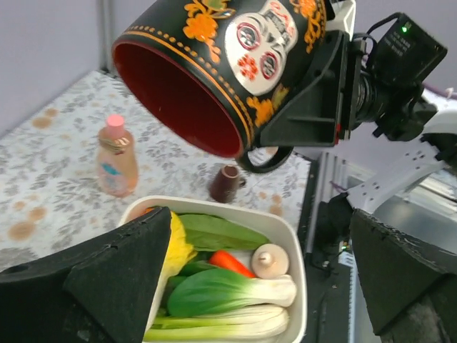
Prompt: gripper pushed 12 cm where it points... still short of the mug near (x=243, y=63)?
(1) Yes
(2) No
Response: 2

